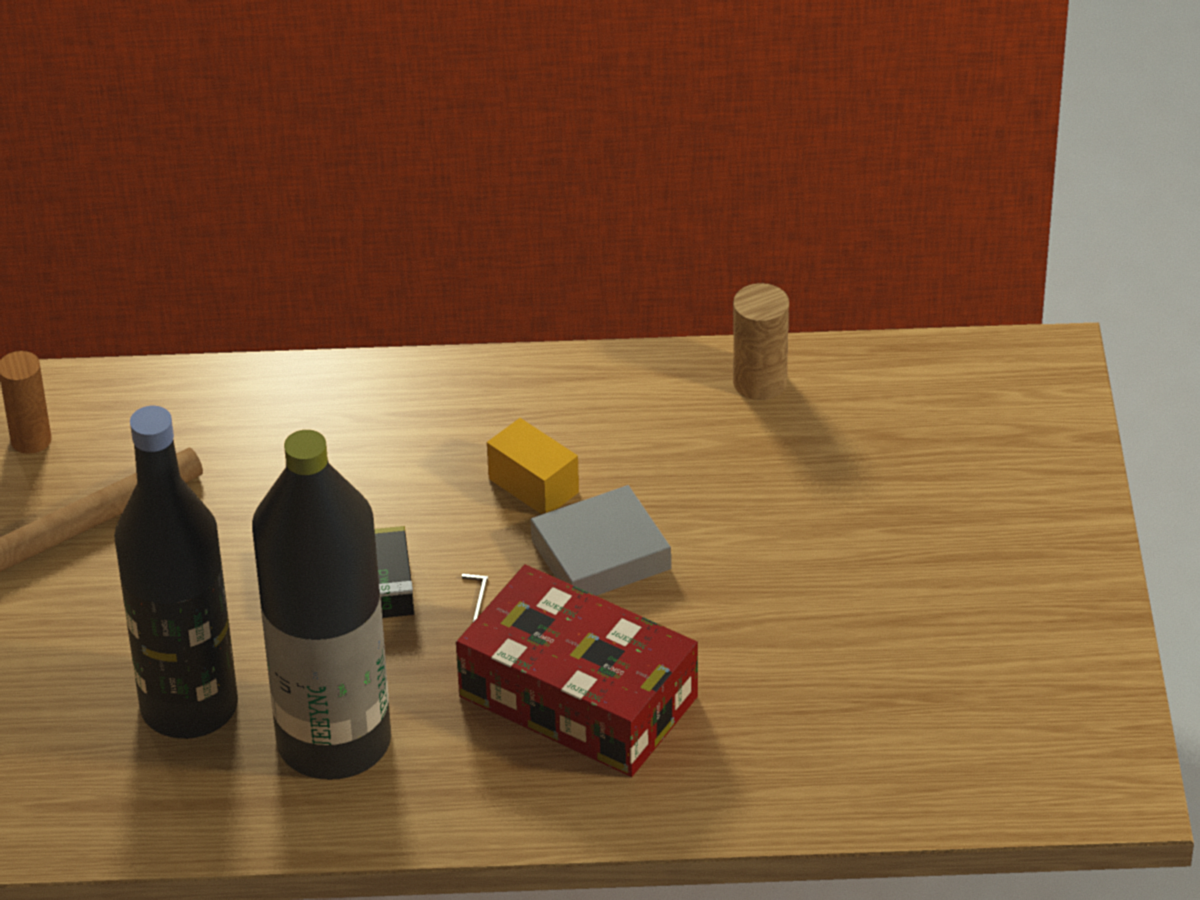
The depth of the cylinder at [760, 341] is 322 centimetres.
The distance separating the box at [601, 542] and point [7, 536] is roughly 47 centimetres.
The bottle at [173, 592] lies at roughly 290 centimetres from the camera.
Depth comparison of point [754, 276] and point [504, 587]: the farther is point [754, 276].
